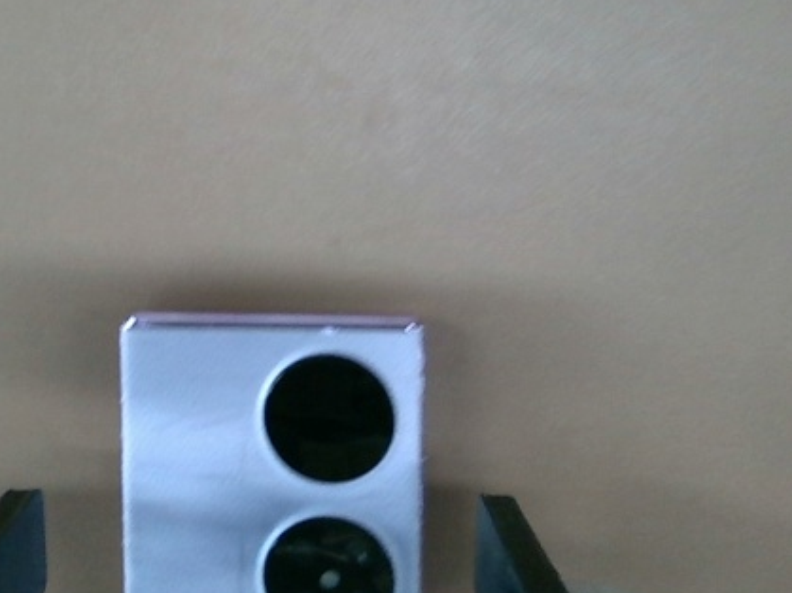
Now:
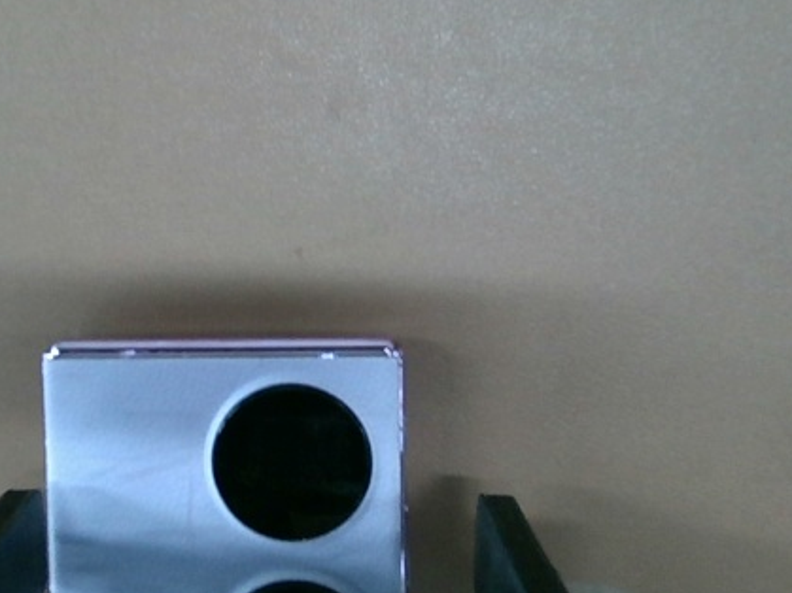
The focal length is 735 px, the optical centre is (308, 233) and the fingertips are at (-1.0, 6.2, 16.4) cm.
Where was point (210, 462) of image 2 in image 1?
[261, 417]
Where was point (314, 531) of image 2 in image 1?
[346, 476]
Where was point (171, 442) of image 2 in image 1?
[227, 401]
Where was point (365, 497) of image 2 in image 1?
[390, 449]
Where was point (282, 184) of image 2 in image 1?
[323, 184]
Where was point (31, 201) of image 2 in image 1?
[106, 195]
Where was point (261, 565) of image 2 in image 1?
[301, 504]
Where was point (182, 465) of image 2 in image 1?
[237, 419]
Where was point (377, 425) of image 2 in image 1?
[400, 389]
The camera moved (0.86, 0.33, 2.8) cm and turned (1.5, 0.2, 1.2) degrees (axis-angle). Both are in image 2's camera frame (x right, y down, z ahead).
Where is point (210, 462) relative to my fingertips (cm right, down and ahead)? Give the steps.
Match in image 1: (261, 417)
Lens distortion: small
With the camera's turn undone = (261, 417) rotated by (-1.5, -0.2, -1.2) degrees = (262, 439)
Shift in x = 262 - 210 = 52 px
Pixels from centre = 262 - 308 = -46 px
Depth = (focal length · move right - pixels from centre · move ahead) / shift = (735 · 0.86 - (-46) · 2.8) / 52 = (632.1 - (-128.8)) / 52 = 760.9 / 52 = 14.6 cm
Right of the camera = (x - centre x) · depth / focal length = (210 - 308) · 14.6 / 735 = -1.9 cm
Down from the camera = (y - centre y) · depth / focal length = (462 - 233) · 14.6 / 735 = 4.5 cm
From the fingertips = (right, down, depth) - fingertips = (-1.9, 4.5, 14.6) - (-1.0, 6.2, 16.4) = (-0.9, -1.7, -1.8) cm
Between the fingers? no
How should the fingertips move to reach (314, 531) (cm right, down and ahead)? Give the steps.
Match in image 1: (346, 476)
Lens distortion: small
With the camera's turn undone = (346, 476) rotated by (-1.5, -0.2, -1.2) degrees = (349, 497)
Shift in x = 349 - 314 = 35 px
Pixels from centre = 349 - 308 = 41 px
Depth = (focal length · move right - pixels from centre · move ahead) / shift = (735 · 0.86 - 41 · 2.8) / 35 = (632.1 - 114.8) / 35 = 517.3 / 35 = 14.8 cm
Right of the camera = (x - centre x) · depth / focal length = (314 - 308) · 14.8 / 735 = 0.1 cm
Down from the camera = (y - centre y) · depth / focal length = (531 - 233) · 14.8 / 735 = 6.0 cm
From the fingertips = (right, down, depth) - fingertips = (0.1, 6.0, 14.8) - (-1.0, 6.2, 16.4) = (1.1, -0.2, -1.6) cm
Between the fingers? yes
